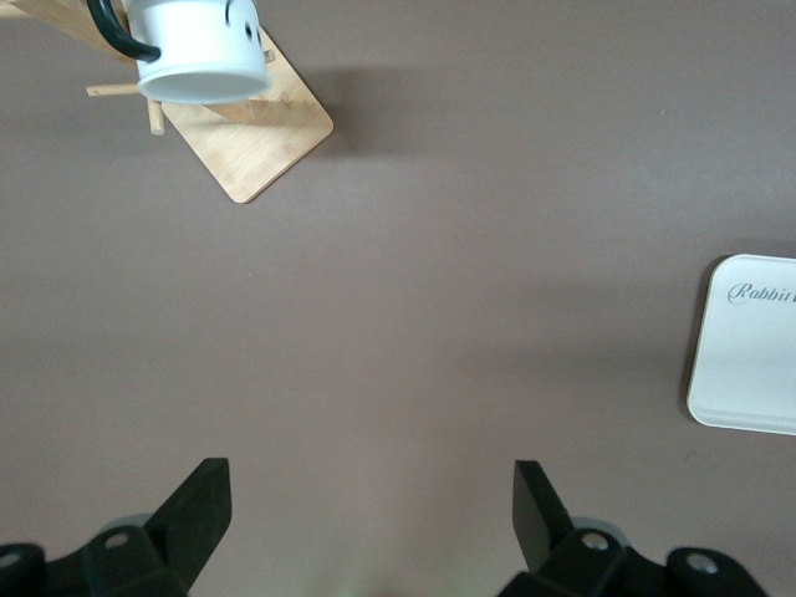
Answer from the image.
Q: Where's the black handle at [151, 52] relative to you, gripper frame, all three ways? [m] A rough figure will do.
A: 0.15 to the left, 0.21 up and 0.16 forward
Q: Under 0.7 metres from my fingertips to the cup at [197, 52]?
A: Yes
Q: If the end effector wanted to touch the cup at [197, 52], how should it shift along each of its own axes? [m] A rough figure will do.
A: 0.12 to the left, 0.21 up and 0.16 forward
